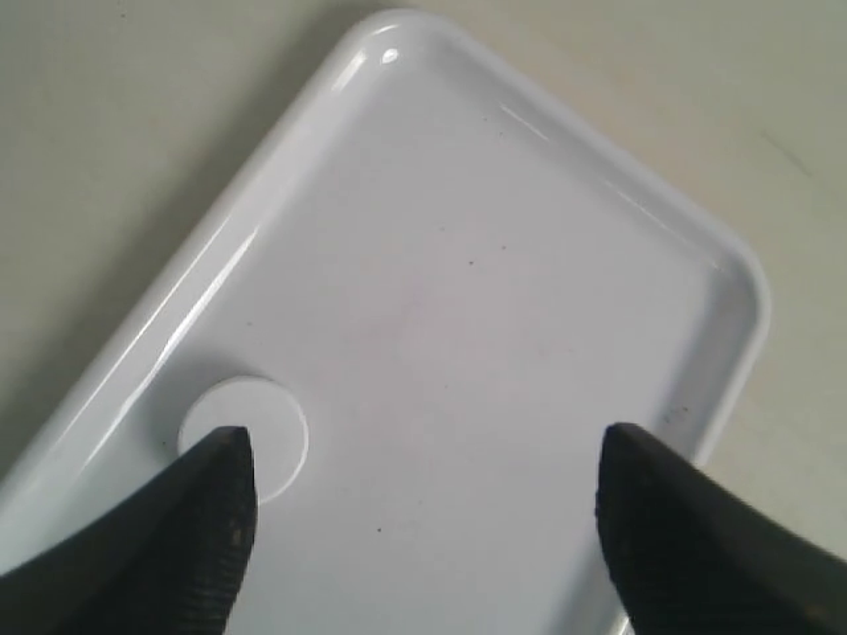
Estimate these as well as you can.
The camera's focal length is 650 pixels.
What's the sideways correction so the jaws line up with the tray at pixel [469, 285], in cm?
right 1.7cm
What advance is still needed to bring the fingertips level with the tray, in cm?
12.4cm
